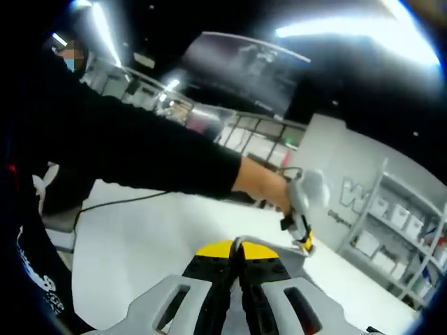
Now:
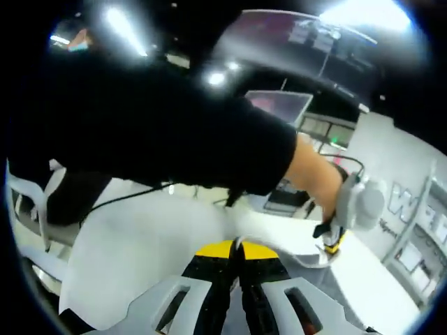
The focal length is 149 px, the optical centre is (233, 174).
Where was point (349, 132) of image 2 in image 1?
[300, 133]
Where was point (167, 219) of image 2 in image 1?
[137, 194]
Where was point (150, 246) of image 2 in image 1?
[128, 206]
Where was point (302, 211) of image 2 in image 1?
[255, 206]
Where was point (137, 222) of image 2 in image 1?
[120, 194]
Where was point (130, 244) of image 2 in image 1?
[118, 204]
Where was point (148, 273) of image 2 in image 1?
[128, 218]
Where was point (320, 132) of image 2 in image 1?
[274, 134]
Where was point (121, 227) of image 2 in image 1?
[111, 196]
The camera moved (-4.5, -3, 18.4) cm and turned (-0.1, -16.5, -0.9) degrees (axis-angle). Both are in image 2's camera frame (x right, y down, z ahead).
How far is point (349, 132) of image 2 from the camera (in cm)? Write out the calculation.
Match in image 1: (300, 133)
Lens distortion: too large to triangulate
Estimated depth ≈ 263.4 cm
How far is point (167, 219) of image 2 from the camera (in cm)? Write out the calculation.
Match in image 1: (137, 194)
Lens distortion: too large to triangulate
Estimated depth ≈ 24.2 cm
